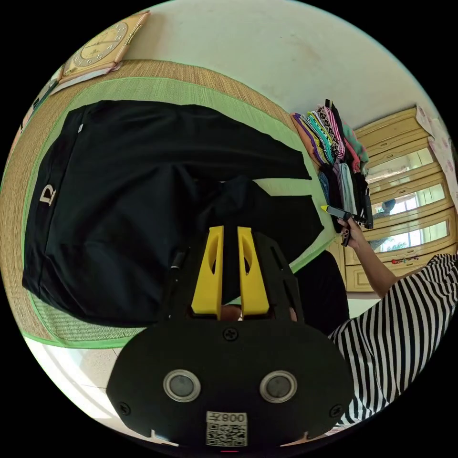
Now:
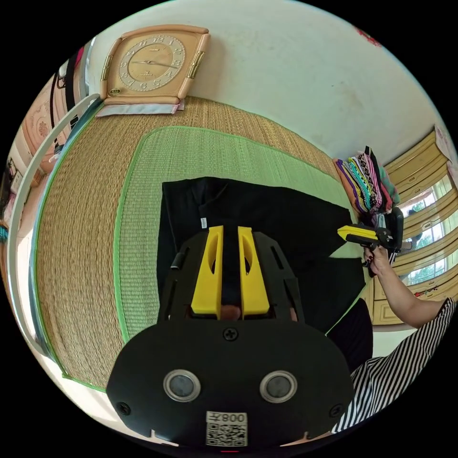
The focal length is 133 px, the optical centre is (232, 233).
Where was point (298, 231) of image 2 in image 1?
[213, 147]
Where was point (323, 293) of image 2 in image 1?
[259, 227]
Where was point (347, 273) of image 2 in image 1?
[302, 215]
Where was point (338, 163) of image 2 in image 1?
[295, 116]
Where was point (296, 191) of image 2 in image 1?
[220, 116]
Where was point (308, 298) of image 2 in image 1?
[227, 227]
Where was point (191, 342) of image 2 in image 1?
on the gripper
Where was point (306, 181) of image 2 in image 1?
[239, 114]
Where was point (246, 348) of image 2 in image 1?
on the gripper
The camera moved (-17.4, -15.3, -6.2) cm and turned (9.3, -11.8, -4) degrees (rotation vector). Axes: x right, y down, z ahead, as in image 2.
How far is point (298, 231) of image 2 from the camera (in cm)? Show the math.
Same point in image 1: (213, 147)
Lens distortion: too large to triangulate
Depth ≈ 38.0 cm
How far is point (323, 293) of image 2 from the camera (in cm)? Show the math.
Same point in image 1: (259, 227)
Lens distortion: too large to triangulate
Depth ≈ 34.9 cm
